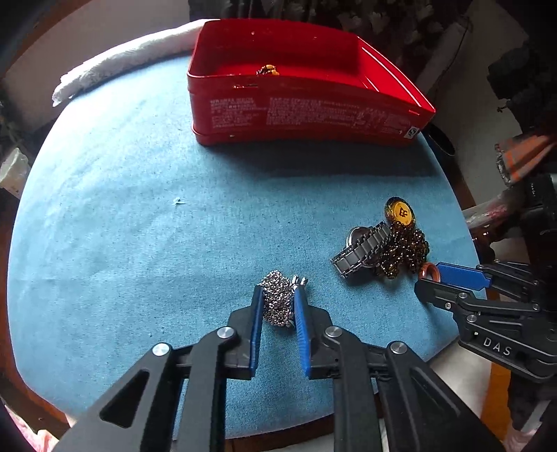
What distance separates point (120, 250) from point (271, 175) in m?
0.129

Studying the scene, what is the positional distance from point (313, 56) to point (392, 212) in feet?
1.003

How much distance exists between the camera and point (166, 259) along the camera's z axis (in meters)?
0.128

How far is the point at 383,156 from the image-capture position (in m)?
0.197

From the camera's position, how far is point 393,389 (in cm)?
5.1

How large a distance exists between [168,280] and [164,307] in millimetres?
18

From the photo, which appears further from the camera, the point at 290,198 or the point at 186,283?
the point at 290,198

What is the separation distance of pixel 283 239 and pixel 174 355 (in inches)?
3.99

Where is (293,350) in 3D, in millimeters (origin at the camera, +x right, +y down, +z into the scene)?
(10, 71, 120)

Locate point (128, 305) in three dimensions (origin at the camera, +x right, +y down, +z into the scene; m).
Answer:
(-0.100, 0.046, 0.112)

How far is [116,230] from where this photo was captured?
0.419ft

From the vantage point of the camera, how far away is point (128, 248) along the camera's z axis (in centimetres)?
12.6

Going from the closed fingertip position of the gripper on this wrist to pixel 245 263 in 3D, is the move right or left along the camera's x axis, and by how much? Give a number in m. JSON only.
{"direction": "left", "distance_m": 0.021}

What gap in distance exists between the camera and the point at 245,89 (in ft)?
0.397

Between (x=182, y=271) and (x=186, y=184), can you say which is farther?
(x=186, y=184)

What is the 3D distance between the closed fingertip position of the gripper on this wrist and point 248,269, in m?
0.024

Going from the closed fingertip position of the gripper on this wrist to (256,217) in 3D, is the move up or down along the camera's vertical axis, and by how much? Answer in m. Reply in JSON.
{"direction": "up", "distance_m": 0.048}

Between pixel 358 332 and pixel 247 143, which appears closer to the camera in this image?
pixel 358 332

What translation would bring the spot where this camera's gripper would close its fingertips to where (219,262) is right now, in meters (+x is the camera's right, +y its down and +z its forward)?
(-0.038, -0.018, 0.003)

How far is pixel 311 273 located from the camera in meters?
0.140

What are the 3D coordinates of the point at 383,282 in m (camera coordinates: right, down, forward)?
(0.080, 0.035, 0.146)

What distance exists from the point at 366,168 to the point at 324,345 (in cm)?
16.7

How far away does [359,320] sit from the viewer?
0.133 meters

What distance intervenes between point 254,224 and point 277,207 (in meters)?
0.022

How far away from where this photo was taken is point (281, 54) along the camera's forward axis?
0.832 ft

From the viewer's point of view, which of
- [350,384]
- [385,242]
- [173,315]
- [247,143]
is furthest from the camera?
[247,143]

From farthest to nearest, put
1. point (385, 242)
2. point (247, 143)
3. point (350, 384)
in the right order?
point (247, 143), point (385, 242), point (350, 384)
